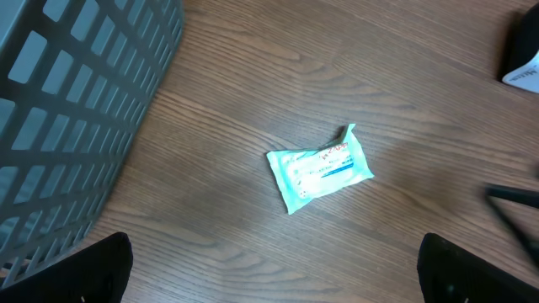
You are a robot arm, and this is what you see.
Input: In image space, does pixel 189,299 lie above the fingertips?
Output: No.
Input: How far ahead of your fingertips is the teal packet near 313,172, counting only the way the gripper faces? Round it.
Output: Approx. 23 cm.
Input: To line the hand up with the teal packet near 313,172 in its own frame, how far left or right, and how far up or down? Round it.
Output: Right 5 cm, then down 10 cm.
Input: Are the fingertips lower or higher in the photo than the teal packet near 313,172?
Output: Lower.
